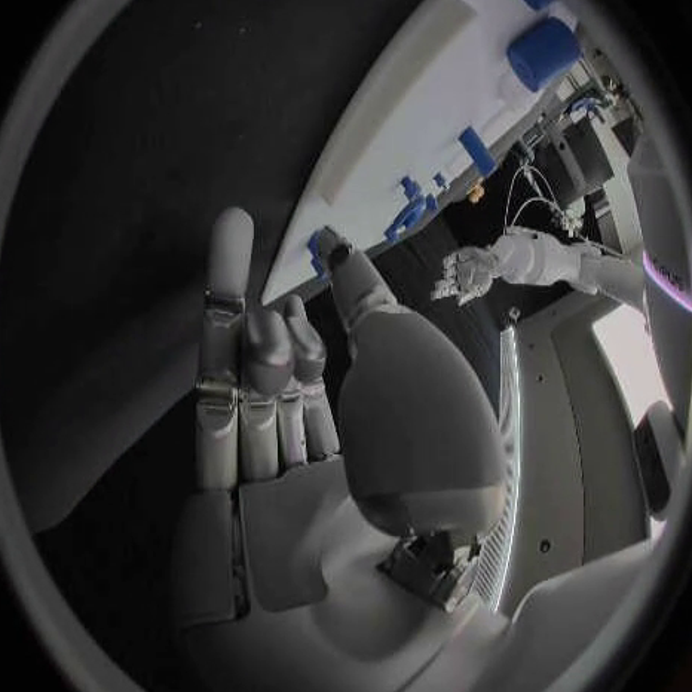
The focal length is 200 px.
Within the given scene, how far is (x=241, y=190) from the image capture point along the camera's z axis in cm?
7.0

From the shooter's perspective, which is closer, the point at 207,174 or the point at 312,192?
the point at 207,174

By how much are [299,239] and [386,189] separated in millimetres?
79

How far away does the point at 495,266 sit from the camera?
1.166 ft

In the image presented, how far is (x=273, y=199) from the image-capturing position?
0.091 metres

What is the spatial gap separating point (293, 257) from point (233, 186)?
0.254 feet

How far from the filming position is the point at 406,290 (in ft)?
4.262

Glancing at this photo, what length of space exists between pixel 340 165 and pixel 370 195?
5.6 centimetres

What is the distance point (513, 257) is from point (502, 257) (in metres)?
0.024

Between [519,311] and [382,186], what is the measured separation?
3150 millimetres

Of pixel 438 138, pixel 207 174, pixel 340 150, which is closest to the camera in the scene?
pixel 207 174

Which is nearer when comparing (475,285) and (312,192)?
(312,192)

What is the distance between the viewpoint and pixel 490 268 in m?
0.363

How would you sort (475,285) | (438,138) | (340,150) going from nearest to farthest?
(340,150)
(438,138)
(475,285)

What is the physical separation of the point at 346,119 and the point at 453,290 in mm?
421

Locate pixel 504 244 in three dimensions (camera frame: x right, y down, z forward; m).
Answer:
(0.347, -0.177, 0.340)

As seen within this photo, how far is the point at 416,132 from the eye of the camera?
3.42 inches

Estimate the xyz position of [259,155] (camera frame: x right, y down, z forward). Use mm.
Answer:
(-34, -61, 62)

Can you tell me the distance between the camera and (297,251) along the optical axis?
140mm

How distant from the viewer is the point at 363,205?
0.142m

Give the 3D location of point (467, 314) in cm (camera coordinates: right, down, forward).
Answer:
(126.3, -26.4, 187.8)

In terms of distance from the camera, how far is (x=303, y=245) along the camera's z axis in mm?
139
